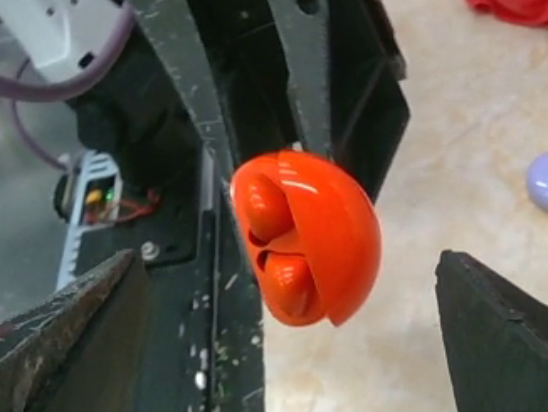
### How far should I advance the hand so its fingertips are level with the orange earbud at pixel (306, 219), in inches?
0.5 in

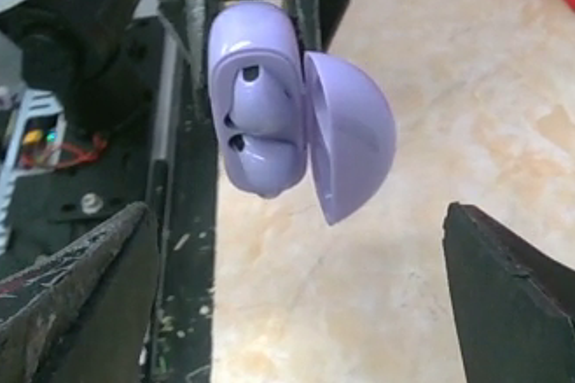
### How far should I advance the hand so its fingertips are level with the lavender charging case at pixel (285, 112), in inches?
0.6 in

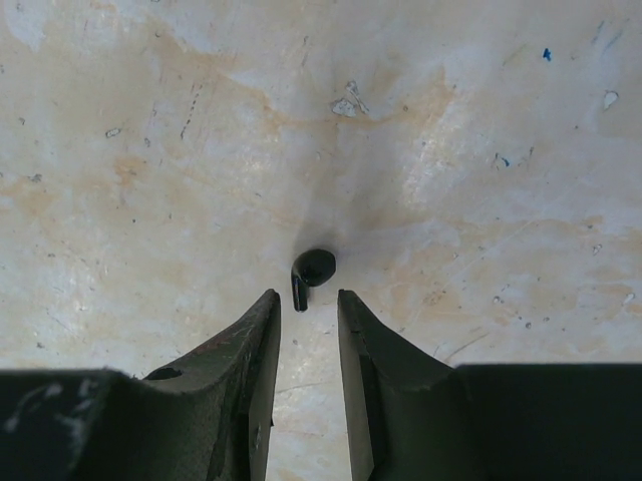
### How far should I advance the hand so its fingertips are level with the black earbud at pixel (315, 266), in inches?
0.6 in

